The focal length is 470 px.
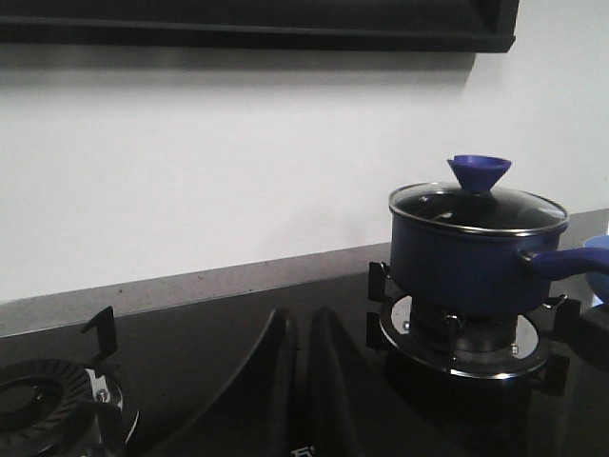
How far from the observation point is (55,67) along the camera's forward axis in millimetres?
533

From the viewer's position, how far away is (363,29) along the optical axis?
59.7 centimetres

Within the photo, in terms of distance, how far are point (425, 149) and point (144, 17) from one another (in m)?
0.459

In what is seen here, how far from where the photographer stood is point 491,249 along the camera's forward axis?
41.2 cm

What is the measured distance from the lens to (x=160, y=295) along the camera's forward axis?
0.604 metres

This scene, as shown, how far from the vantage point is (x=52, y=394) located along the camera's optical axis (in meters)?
0.388

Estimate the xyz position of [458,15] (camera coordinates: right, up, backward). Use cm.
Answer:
(21.2, 26.8, -65.5)

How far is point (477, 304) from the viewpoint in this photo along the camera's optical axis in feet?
1.419

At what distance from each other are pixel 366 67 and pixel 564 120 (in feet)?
1.377

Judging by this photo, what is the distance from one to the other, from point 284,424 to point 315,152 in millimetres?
628

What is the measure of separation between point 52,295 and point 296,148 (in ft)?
1.225

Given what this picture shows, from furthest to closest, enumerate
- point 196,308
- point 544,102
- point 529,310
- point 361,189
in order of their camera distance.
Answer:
point 544,102
point 361,189
point 196,308
point 529,310

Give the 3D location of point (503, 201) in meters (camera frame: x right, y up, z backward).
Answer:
(0.198, 0.008, -0.469)

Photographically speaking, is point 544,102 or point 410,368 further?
point 544,102

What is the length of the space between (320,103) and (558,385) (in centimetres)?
44.3

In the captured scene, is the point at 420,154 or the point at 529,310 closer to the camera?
the point at 529,310

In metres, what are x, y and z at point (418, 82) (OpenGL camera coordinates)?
(0.173, 0.194, -0.719)

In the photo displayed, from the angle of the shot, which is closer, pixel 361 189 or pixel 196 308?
pixel 196 308

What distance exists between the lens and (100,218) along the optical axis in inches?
23.62

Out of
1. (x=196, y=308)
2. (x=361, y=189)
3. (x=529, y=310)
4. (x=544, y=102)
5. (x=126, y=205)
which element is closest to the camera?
(x=529, y=310)

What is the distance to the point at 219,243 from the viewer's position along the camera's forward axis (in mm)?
672

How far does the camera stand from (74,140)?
0.562m

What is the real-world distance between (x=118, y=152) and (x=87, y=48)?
0.404ft
